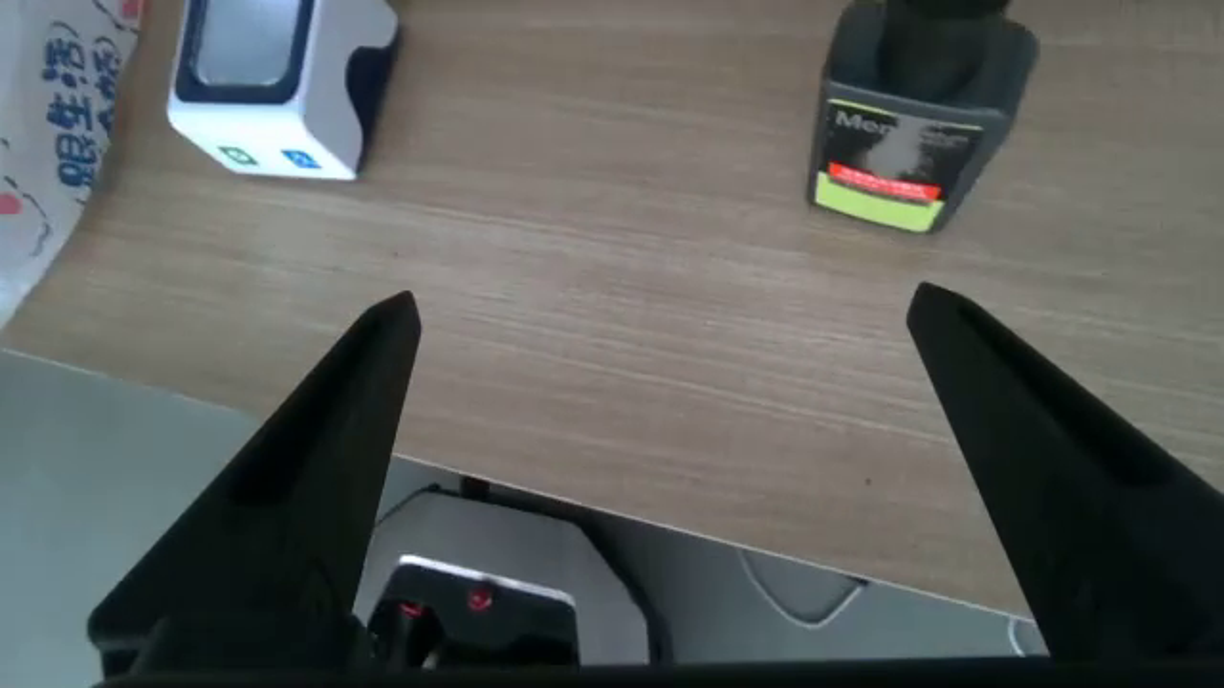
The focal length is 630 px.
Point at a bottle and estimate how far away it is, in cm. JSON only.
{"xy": [932, 58], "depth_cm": 19.9}
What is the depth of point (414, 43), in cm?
40.4
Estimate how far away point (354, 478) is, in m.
0.09
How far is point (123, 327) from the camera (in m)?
0.39
